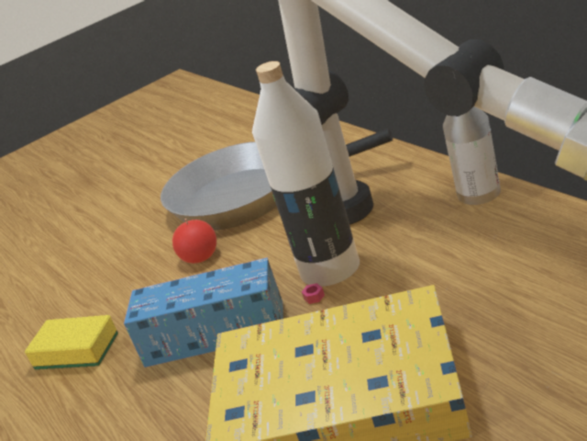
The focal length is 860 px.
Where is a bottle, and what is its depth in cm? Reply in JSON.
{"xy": [472, 157], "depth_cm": 121.1}
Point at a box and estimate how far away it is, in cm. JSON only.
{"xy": [341, 376], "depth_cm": 93.2}
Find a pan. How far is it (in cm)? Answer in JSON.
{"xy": [233, 185], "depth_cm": 151.3}
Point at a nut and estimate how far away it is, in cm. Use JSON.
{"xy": [313, 293], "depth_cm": 115.2}
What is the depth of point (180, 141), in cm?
175.4
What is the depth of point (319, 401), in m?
0.909
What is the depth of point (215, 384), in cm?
97.9
